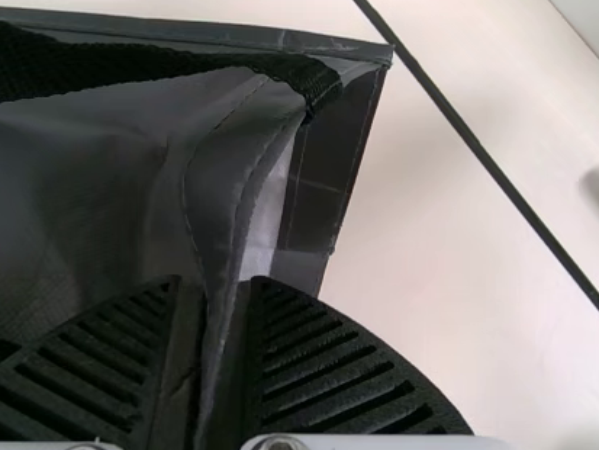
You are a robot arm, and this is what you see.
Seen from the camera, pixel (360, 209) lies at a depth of 0.48 metres.
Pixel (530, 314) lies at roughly 0.50 metres from the camera.
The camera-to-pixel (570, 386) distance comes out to 0.48 metres.
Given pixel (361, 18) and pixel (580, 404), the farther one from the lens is pixel (361, 18).
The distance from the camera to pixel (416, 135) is 0.54 metres.
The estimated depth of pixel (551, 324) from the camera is 0.51 metres.
